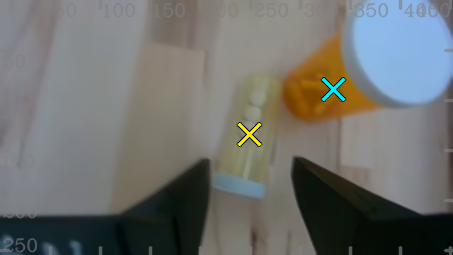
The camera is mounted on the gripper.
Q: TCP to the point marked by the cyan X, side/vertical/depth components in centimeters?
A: 3.3 centimetres right / 3.7 centimetres up / 0.2 centimetres forward
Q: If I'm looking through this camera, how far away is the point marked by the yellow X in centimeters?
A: 13.5 centimetres
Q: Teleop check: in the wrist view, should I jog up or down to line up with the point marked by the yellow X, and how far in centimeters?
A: 0.5 centimetres up
